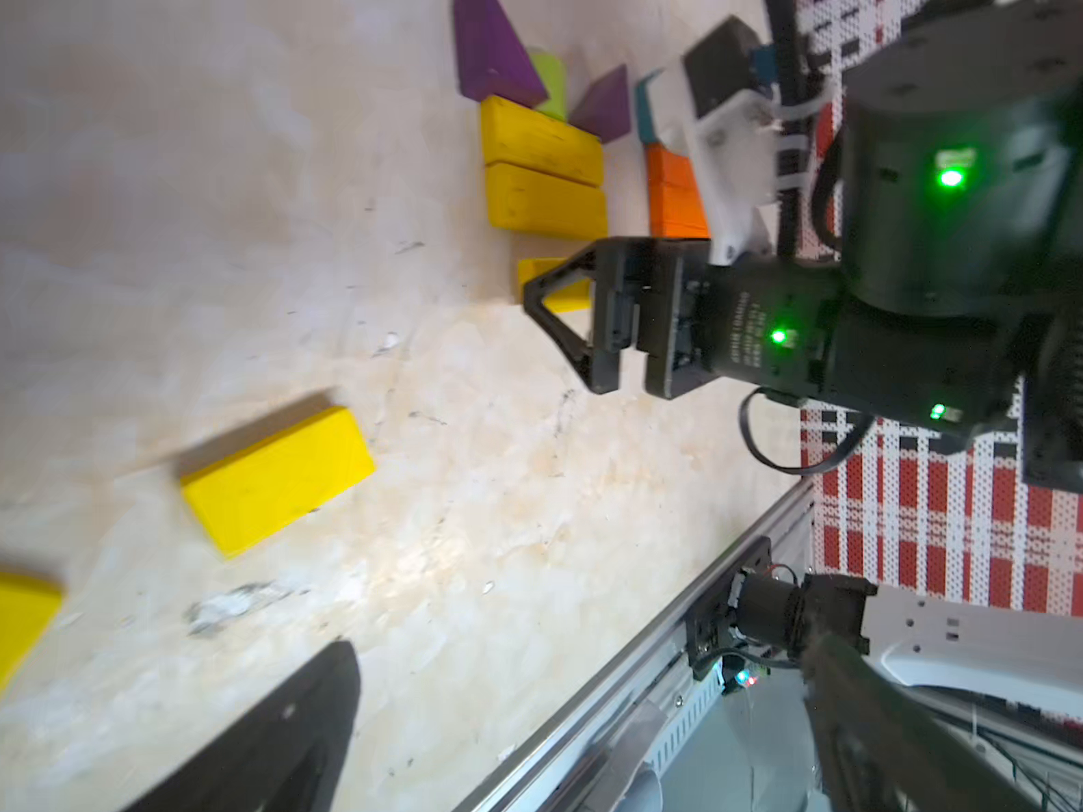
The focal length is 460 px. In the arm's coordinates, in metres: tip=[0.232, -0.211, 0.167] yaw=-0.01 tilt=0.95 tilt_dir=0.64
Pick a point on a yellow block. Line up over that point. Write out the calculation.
Yellow block: pixel (270, 483)
Where the gripper would land: (312, 544)
Error right in the image ~ -0.020 m
Error up in the image ~ 0.028 m
Image right, in the arm's axes = (cos(yaw), sin(yaw)) = (cos(-0.01), sin(-0.01)) = (1.000, -0.010)
Image up, in the arm's axes = (-sin(yaw), cos(yaw)) = (0.010, 1.000)
Move = error right * image right + error up * image up = -0.020 * (1.000, -0.010) + 0.028 * (0.010, 1.000) = (-0.020, 0.028) m
Target = tip + move = (0.232, -0.211) + (-0.020, 0.028) = (0.212, -0.183) m
Distance to move = sqrt((-0.020)**2 + 0.028**2) = 0.034 m
Lined up to begin with (within 0.02 m)? 0.034 >= 0.02, so no
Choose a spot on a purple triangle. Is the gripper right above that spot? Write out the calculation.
Purple triangle: pixel (494, 66)
Where the gripper would land: (312, 544)
Error right in the image ~ 0.065 m
Error up in the image ~ 0.215 m
Image right, in the arm's axes = (cos(yaw), sin(yaw)) = (cos(-0.01), sin(-0.01)) = (1.000, -0.010)
Image up, in the arm's axes = (-sin(yaw), cos(yaw)) = (0.010, 1.000)
Move = error right * image right + error up * image up = 0.065 * (1.000, -0.010) + 0.215 * (0.010, 1.000) = (0.067, 0.214) m
Target = tip + move = (0.232, -0.211) + (0.067, 0.214) = (0.299, 0.003) m
Distance to move = sqrt(0.067**2 + 0.214**2) = 0.224 m
Lined up (within 0.02 m)? 0.224 >= 0.02, so no
